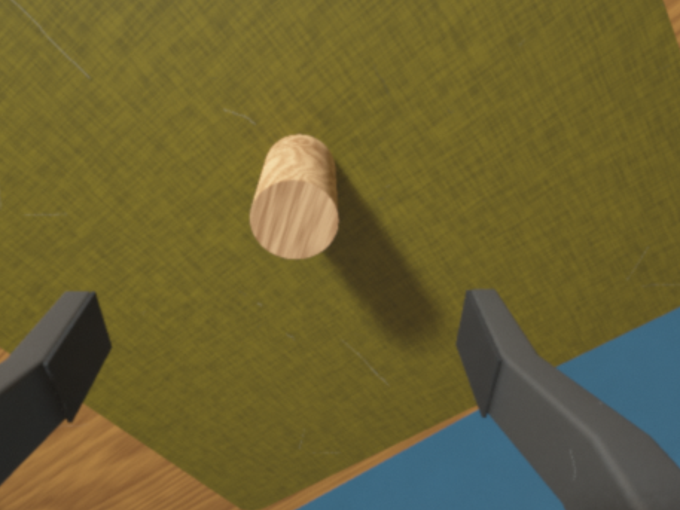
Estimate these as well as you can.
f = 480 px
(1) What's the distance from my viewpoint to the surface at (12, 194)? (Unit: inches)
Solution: 10.2in
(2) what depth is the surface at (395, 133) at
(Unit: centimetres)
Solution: 24.8cm
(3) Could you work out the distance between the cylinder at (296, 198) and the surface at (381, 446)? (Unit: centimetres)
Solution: 25.1cm
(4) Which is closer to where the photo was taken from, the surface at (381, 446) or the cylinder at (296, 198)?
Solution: The cylinder at (296, 198)
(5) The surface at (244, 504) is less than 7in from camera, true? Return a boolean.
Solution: False
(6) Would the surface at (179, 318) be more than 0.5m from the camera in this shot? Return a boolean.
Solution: False
